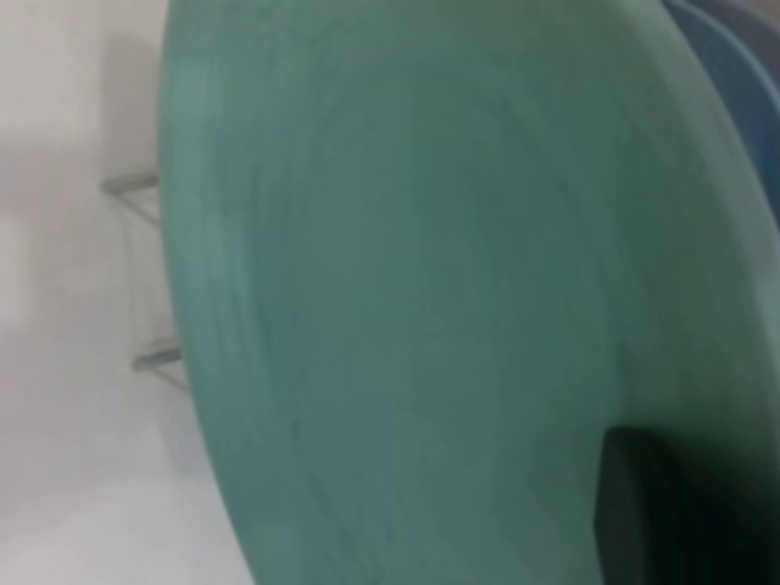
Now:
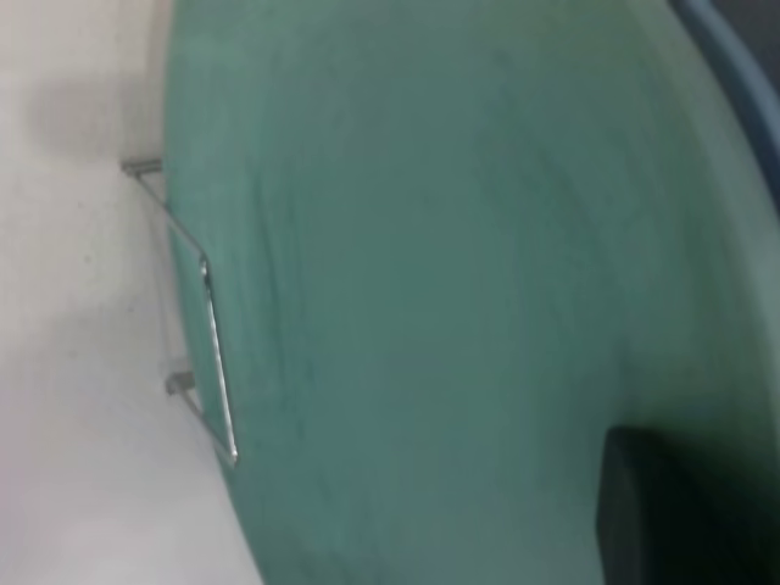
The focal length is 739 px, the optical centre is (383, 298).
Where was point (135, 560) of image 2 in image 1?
[111, 517]
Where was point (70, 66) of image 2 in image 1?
[68, 107]
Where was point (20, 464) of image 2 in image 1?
[17, 431]
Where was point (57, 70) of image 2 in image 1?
[58, 109]
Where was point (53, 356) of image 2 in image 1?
[47, 340]
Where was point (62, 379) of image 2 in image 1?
[54, 360]
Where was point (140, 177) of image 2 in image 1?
[122, 193]
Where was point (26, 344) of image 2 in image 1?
[26, 329]
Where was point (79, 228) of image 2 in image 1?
[72, 235]
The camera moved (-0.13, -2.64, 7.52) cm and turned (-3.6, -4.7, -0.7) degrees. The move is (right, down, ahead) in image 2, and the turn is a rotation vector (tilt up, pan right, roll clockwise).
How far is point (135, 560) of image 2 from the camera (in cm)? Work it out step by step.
Same point in image 1: (111, 517)
Lens distortion: small
Without the rotation = (111, 517) rotated by (3.6, 4.7, 0.7) degrees = (179, 460)
Parallax in y = 460 - 560 = -100 px
Pixels from centre = 460 - 298 = 162 px
Depth = (focal length × move down - pixels from centre × move ahead) / parallax = (739 × (-2.64) - 162 × 7.52) / (-100) = (-1950.96 - 1218.24) / (-100) = -3169.2 / (-100) = 31.7 cm
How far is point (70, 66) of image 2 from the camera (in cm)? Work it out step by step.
Same point in image 1: (68, 107)
Lens distortion: small
Without the rotation = (68, 107) rotated by (3.6, 4.7, 0.7) degrees = (135, 60)
Parallax in x = 135 - 70 = 65 px
Pixels from centre = 135 - 383 = -248 px
Depth = (focal length × move right - pixels from centre × move ahead) / parallax = (739 × (-0.13) - (-248) × 7.52) / 65 = (-96.07 - (-1864.96)) / 65 = 1768.89 / 65 = 27.2 cm
